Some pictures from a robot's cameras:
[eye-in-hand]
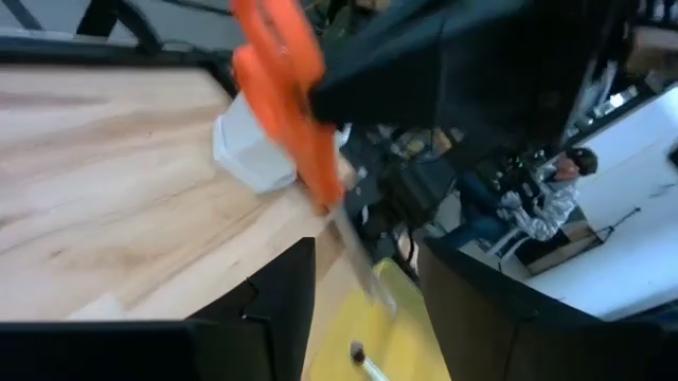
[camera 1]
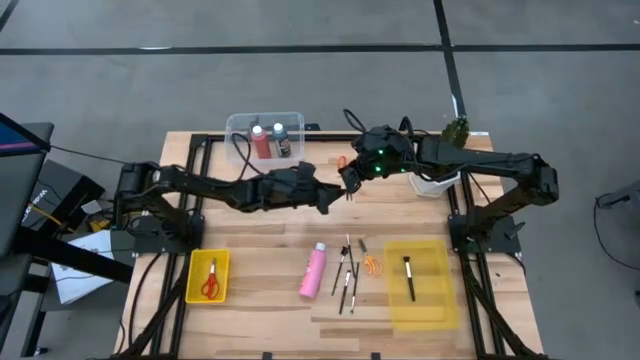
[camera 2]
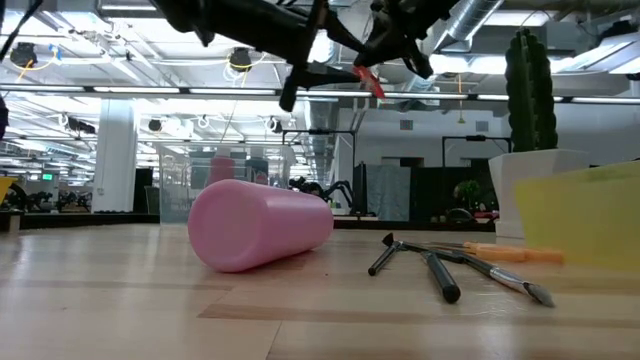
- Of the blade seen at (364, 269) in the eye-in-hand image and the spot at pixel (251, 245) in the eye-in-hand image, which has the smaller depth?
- the spot at pixel (251, 245) in the eye-in-hand image
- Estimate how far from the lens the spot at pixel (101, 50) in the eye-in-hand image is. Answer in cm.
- 38.9 centimeters
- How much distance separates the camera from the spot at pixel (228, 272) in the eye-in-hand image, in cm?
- 35.3 centimeters
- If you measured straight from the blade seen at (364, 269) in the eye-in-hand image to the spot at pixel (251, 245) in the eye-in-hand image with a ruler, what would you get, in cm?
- 19.6 centimeters
